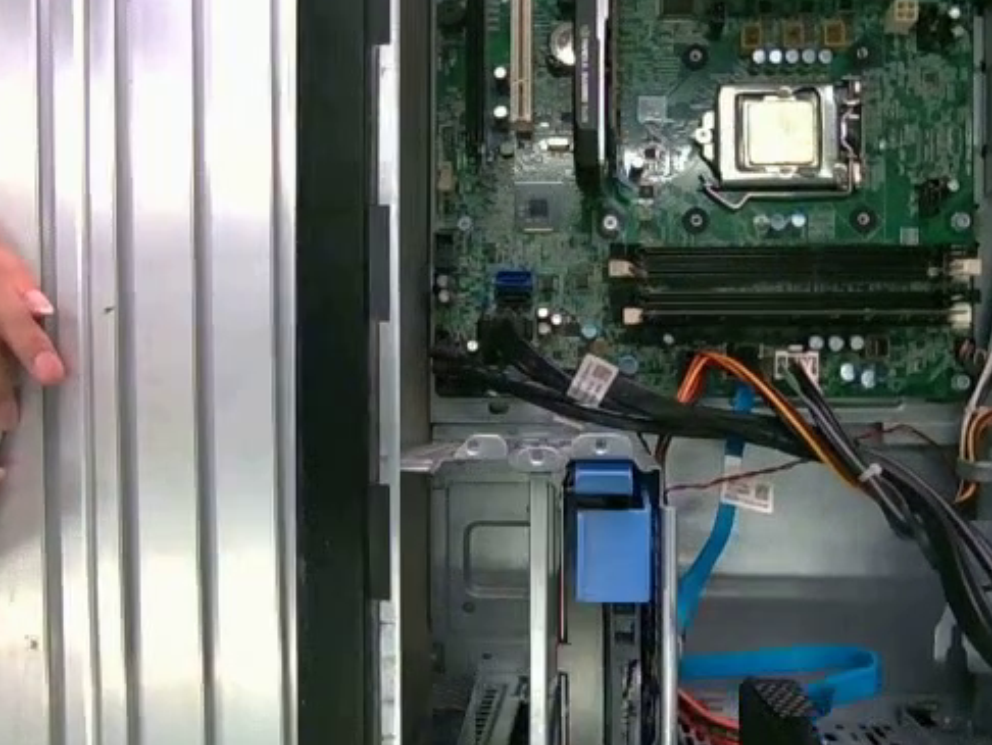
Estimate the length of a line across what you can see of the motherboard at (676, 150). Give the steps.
True span ≈ 24.5 cm
Edge pixels: (437, 150), (974, 150)
Apparent span = 974 − 437 = 537 px
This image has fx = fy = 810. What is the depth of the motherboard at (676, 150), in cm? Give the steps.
Depth = focal length × true span / apparent span = 810 × 24.5 / 537 = 37.0 cm
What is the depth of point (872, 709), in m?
0.381
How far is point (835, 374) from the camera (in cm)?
36.5
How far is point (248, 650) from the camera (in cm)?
40.0
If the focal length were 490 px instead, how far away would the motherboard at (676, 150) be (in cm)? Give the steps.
Depth = focal length × true span / apparent span = 490 × 24.5 / 537 = 22.4 cm
